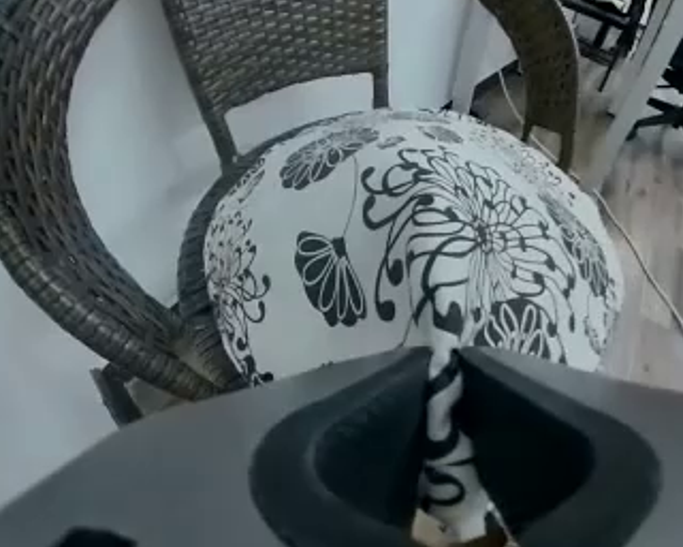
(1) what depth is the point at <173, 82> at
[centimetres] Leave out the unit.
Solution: 36.1
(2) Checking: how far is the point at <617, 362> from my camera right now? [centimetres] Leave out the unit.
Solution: 56.0
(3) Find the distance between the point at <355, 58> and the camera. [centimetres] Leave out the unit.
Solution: 36.0
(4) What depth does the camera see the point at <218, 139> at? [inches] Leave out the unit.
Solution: 13.7
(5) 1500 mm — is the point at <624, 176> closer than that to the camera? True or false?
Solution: true
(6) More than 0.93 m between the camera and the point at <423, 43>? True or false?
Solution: false
